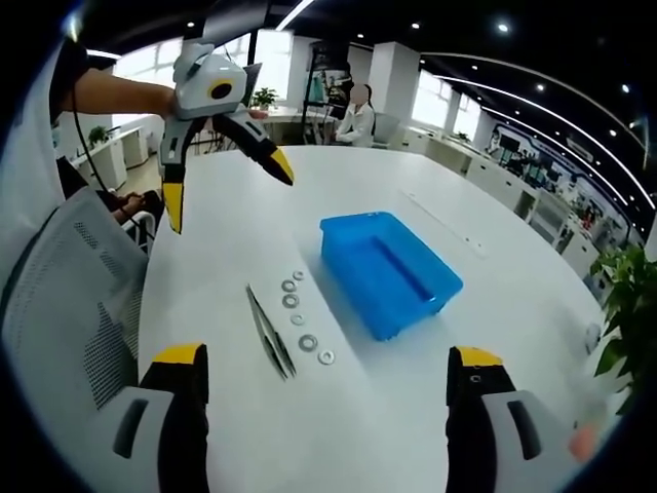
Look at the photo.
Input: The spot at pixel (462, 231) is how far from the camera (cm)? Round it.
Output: 44 centimetres
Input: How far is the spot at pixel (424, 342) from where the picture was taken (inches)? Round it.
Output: 9 inches
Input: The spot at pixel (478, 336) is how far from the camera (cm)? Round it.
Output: 23 centimetres
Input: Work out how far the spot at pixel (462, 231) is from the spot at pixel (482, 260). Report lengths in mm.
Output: 98 millimetres
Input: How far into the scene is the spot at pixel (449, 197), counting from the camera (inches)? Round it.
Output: 24 inches
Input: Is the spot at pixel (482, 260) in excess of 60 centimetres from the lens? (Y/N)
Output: N
